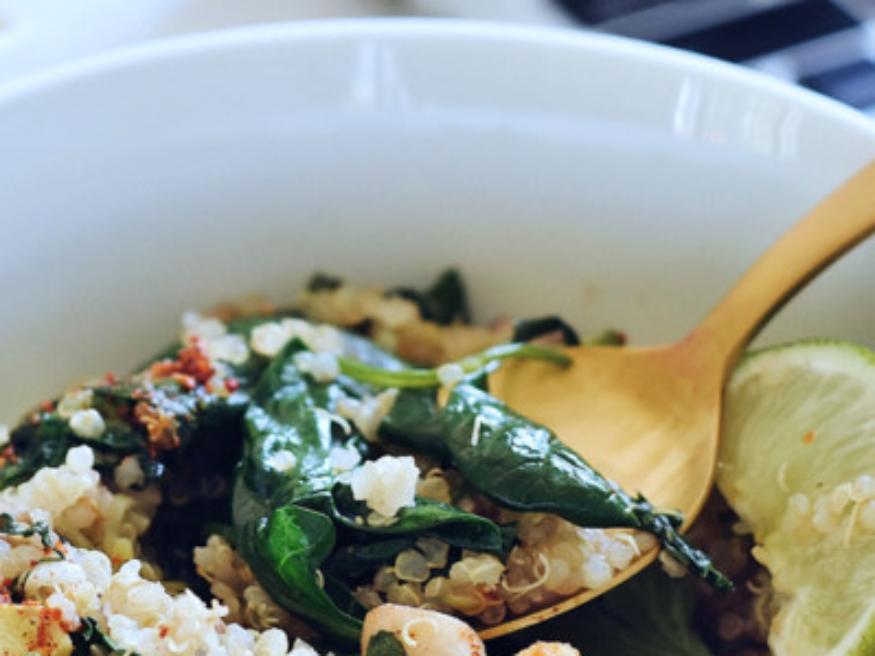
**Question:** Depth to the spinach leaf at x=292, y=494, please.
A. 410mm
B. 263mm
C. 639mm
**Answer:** B

